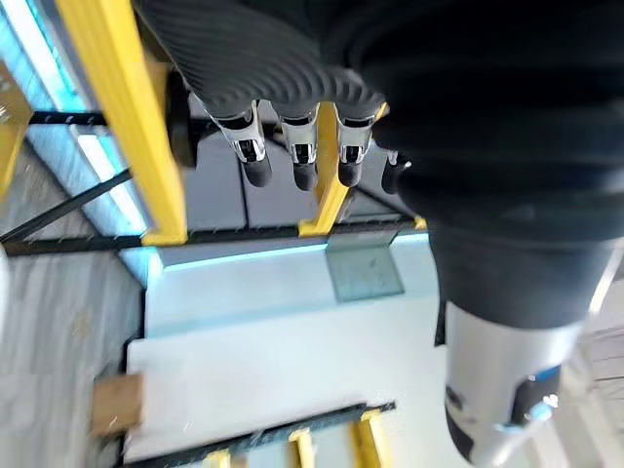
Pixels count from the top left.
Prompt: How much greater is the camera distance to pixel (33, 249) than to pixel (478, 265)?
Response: about 57.6 centimetres

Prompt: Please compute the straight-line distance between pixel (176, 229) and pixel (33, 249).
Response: about 29.0 centimetres

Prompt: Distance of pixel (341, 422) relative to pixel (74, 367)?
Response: about 108.6 centimetres

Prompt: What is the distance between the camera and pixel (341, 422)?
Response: about 136.7 centimetres

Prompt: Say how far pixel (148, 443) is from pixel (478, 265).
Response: about 174.5 centimetres

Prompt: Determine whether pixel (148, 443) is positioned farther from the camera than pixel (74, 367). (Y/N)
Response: Y

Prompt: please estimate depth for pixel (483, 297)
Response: about 6.3 centimetres

